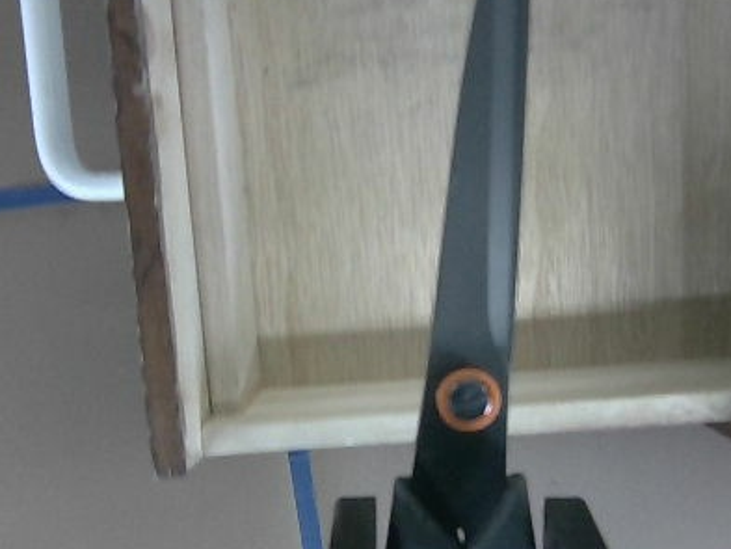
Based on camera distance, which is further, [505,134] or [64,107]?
[64,107]

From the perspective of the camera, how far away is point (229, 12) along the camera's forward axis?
302 mm

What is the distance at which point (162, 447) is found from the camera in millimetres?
248

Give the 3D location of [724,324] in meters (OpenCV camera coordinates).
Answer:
(0.127, 0.018, 0.301)

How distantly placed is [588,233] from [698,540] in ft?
0.754

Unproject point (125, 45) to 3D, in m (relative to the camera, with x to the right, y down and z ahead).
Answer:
(-0.065, -0.062, 0.239)

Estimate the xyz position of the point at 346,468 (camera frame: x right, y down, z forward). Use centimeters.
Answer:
(-0.9, 9.6, 43.1)

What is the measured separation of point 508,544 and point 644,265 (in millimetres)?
183

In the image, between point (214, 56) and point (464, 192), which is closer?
point (464, 192)

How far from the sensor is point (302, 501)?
0.430 meters

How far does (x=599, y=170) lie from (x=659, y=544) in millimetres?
238

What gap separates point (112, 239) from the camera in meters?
0.418

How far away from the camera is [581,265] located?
30.2cm

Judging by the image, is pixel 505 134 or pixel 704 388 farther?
pixel 704 388

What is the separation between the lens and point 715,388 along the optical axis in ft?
0.846

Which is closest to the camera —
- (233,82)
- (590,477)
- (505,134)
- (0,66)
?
(505,134)

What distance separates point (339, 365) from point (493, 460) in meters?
0.168

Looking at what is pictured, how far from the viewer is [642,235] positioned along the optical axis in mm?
300

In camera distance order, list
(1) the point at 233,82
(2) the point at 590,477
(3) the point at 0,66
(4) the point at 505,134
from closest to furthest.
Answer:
1. (4) the point at 505,134
2. (1) the point at 233,82
3. (3) the point at 0,66
4. (2) the point at 590,477

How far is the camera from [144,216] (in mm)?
243

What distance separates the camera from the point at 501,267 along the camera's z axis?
143 millimetres

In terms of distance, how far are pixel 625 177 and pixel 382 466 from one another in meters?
0.203

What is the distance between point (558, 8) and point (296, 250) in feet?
0.401
